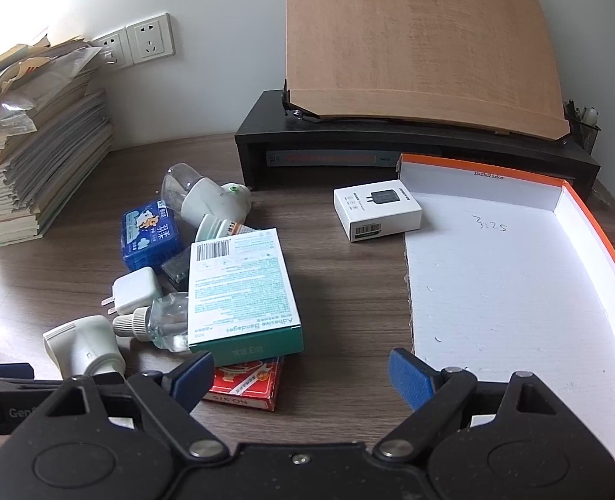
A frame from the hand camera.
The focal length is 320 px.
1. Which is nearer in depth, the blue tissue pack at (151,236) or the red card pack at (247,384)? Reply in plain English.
Between the red card pack at (247,384) and the blue tissue pack at (151,236), the nearer to the camera turns out to be the red card pack.
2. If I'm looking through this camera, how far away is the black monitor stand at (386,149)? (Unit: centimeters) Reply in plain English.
From the lens, the black monitor stand at (386,149) is about 39.8 centimeters away.
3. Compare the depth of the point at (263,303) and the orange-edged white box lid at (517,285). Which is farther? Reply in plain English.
As for the point at (263,303) and the orange-edged white box lid at (517,285), the farther away is the orange-edged white box lid at (517,285).
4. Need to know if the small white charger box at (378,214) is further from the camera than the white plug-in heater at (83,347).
Yes.
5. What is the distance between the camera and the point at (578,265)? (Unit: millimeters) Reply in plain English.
In camera coordinates, the point at (578,265) has a depth of 269 millimeters.
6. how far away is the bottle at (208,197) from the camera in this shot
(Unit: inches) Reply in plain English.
The distance between the lens and the bottle at (208,197) is 11.5 inches.
